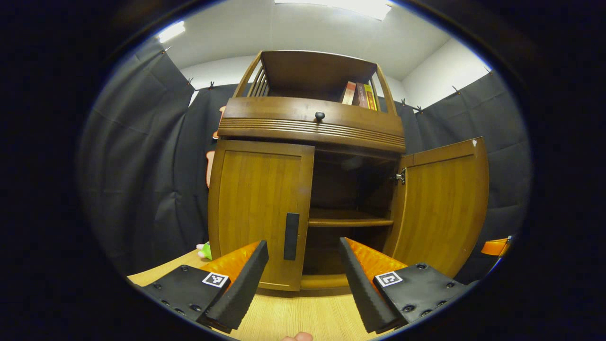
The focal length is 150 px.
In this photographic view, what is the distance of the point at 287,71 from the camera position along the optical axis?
68.9 cm

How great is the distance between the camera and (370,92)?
0.595 metres

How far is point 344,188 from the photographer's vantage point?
2.533 feet

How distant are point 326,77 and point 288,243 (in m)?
0.937

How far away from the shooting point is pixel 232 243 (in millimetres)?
351

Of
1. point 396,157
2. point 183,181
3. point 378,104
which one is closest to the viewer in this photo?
point 396,157

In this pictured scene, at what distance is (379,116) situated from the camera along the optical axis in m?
0.419

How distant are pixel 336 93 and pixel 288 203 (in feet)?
2.909

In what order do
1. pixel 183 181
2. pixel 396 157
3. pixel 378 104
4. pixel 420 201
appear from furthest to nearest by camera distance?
pixel 183 181 → pixel 378 104 → pixel 396 157 → pixel 420 201

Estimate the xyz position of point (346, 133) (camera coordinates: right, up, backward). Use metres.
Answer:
(0.124, 0.122, -0.399)

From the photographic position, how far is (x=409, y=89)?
1437 mm

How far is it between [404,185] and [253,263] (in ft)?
1.409

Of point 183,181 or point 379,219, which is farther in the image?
point 183,181

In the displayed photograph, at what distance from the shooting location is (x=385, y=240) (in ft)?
1.338

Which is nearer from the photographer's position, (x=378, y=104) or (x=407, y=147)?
(x=378, y=104)

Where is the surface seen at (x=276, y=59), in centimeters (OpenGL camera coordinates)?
(-14.0, 68.8, -59.4)

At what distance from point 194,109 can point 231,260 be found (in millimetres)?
1355

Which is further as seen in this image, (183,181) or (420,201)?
(183,181)

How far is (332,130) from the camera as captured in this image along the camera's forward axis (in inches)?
15.71

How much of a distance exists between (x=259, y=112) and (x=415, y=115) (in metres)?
1.318

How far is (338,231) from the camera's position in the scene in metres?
0.752

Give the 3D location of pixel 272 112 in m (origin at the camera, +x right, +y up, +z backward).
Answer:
(-0.086, 0.198, -0.402)

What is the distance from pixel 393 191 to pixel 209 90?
62.08 inches
